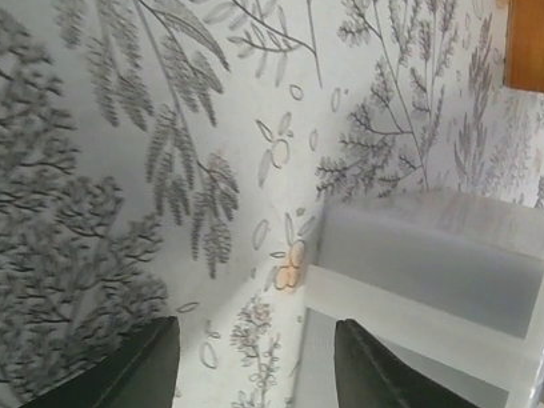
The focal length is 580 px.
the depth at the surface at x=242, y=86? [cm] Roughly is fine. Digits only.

15

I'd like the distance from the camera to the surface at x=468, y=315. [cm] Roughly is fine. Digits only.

16

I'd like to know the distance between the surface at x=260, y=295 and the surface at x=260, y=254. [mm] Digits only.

14

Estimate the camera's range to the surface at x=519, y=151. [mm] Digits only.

340

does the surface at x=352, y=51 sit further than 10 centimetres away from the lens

Yep

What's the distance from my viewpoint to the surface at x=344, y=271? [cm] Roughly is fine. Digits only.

19

